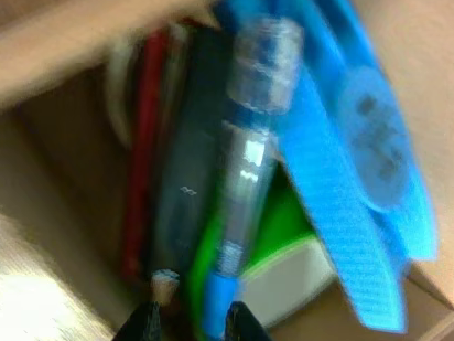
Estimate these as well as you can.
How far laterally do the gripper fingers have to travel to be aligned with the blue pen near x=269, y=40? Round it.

2 centimetres to the right.

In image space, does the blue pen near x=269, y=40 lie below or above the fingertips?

Above.

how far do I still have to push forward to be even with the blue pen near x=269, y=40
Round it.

Around 3 centimetres.

